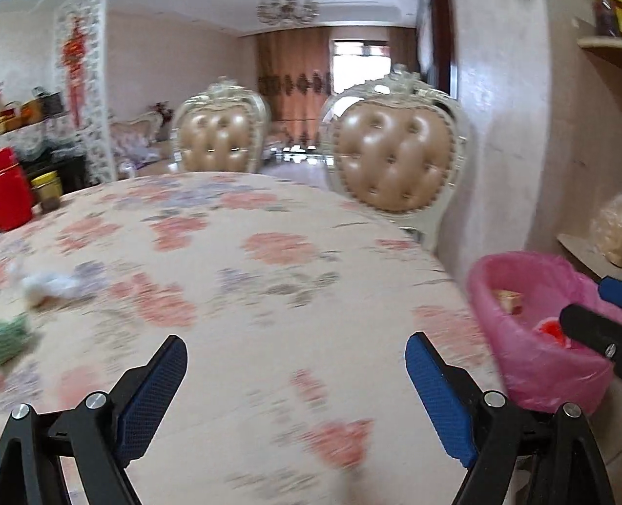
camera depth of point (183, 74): 11.6 feet
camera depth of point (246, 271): 1.2 feet
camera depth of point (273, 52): 15.6 feet
